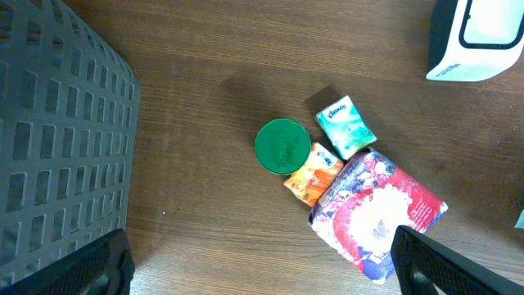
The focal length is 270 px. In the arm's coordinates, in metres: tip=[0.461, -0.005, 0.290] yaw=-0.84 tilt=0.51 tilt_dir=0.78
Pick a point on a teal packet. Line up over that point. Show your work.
Teal packet: pixel (341, 122)
Spot straight below the gripper: (268, 181)
Gap right in the picture ≈ 0.098 m
Gap up in the picture ≈ 0.082 m
Picture right, in the arm's axes = (cos(yaw), sin(yaw)) = (cos(-0.84), sin(-0.84)) = (0.667, -0.745)
Picture up, in the arm's axes = (-sin(yaw), cos(yaw)) = (0.745, 0.667)
Move = gap right × picture right + gap up × picture up = 0.098 × (0.667, -0.745) + 0.082 × (0.745, 0.667) = (0.126, -0.018) m
Goal = tip + move = (0.461, -0.005) + (0.126, -0.018) = (0.587, -0.023) m
Length of the move = √(0.126² + (-0.018)²) = 0.127 m
Already lined up (within 0.02 m)? 0.127 ≥ 0.02, so no
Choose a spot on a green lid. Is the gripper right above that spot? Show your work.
Green lid: pixel (282, 142)
Spot straight below the gripper: (268, 181)
Gap right in the picture ≈ 0.017 m
Gap up in the picture ≈ 0.051 m
Picture right, in the arm's axes = (cos(yaw), sin(yaw)) = (cos(-0.84), sin(-0.84)) = (0.667, -0.745)
Picture up, in the arm's axes = (-sin(yaw), cos(yaw)) = (0.745, 0.667)
Move = gap right × picture right + gap up × picture up = 0.017 × (0.667, -0.745) + 0.051 × (0.745, 0.667) = (0.049, 0.021) m
Goal = tip + move = (0.461, -0.005) + (0.049, 0.021) = (0.510, 0.016) m
Length of the move = √(0.049² + 0.021²) = 0.053 m
Lined up (within 0.02 m)? 0.053 ≥ 0.02, so no
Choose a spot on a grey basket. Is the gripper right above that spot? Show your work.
Grey basket: pixel (70, 87)
Spot straight below the gripper: (268, 181)
Gap right in the picture ≈ -0.179 m
Gap up in the picture ≈ 0.094 m
Picture right, in the arm's axes = (cos(yaw), sin(yaw)) = (cos(-0.84), sin(-0.84)) = (0.667, -0.745)
Picture up, in the arm's axes = (-sin(yaw), cos(yaw)) = (0.745, 0.667)
Move = gap right × picture right + gap up × picture up = -0.179 × (0.667, -0.745) + 0.094 × (0.745, 0.667) = (-0.049, 0.196) m
Goal = tip + move = (0.461, -0.005) + (-0.049, 0.196) = (0.412, 0.191) m
Length of the move = √((-0.049)² + 0.196²) = 0.202 m
Lined up (within 0.02 m)? 0.202 ≥ 0.02, so no
